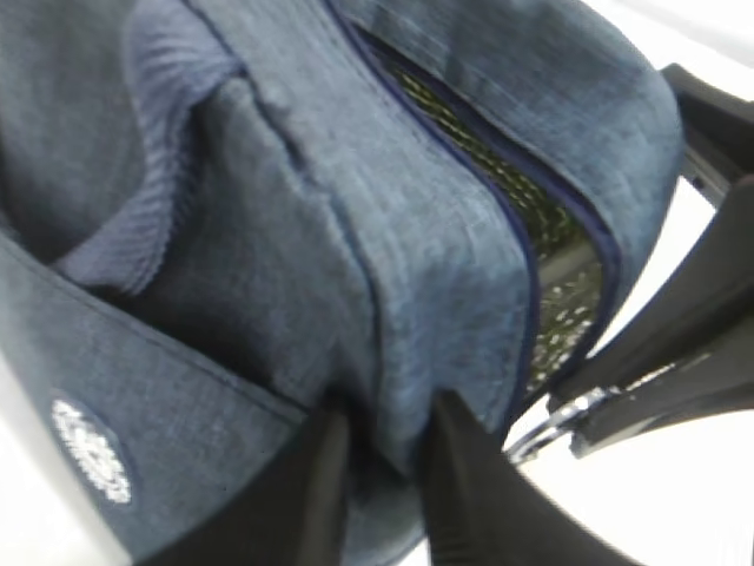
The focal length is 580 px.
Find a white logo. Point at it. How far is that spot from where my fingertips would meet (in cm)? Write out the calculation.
Where the fingertips would meet: pixel (389, 434), depth ≈ 12.0 cm
White logo: pixel (88, 448), depth ≈ 16.1 cm
Forward = object depth − fingertip depth = 16.1 − 12.0 = 4.1 cm
Right of the fingertips ≈ -8.2 cm
Down from the fingertips ≈ 1.6 cm
Distance = √(forward² + right² + down²) = √(4.1² + (-8.2)² + 1.6²) = 9.3 cm
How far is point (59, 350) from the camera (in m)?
0.15
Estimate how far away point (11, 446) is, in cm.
22.3
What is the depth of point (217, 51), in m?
0.09
